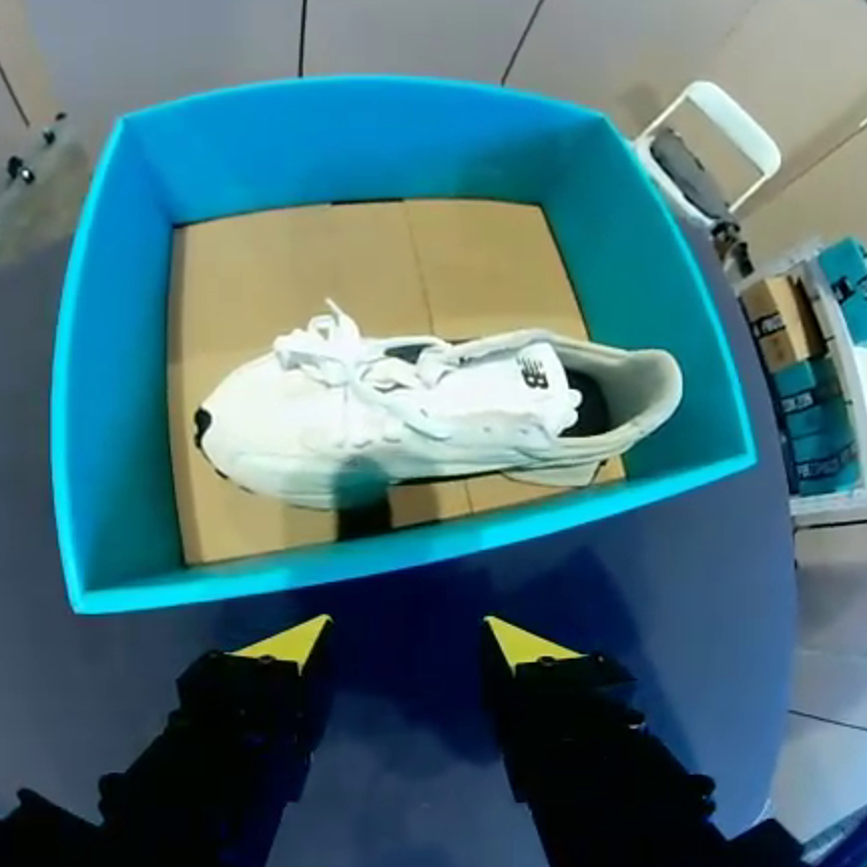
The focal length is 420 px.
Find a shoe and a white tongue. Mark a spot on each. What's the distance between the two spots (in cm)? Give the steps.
Shoe: at (334, 418), depth ≈ 21.4 cm
White tongue: at (516, 382), depth ≈ 21.2 cm
Offset in the image plane ≈ 9.6 cm
Depth offset = 21.4 - 21.2 = 0.2 cm
Total distance = √(offset in the image plane² + depth offset²) = √(9.6² + 0.2²) = 9.6 cm
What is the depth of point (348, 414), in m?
0.21
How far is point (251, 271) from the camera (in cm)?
29.6
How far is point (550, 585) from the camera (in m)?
0.31
